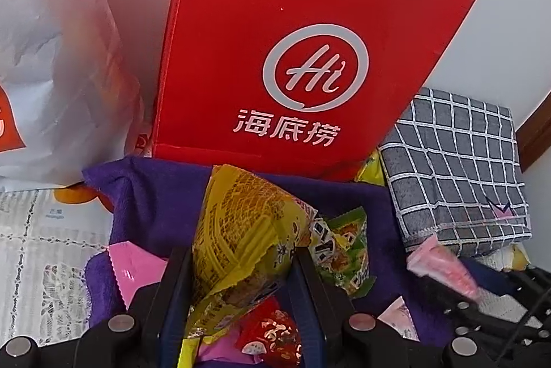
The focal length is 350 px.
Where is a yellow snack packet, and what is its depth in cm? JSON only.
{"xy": [250, 228], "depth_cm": 10.5}
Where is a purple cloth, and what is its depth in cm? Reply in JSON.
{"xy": [156, 195], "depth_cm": 30.5}
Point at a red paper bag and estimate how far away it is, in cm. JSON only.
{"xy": [310, 24], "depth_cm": 22.0}
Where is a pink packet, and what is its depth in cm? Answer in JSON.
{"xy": [430, 259], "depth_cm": 22.8}
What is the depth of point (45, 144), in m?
0.229
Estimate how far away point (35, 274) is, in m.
0.237
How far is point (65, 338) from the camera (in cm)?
21.4
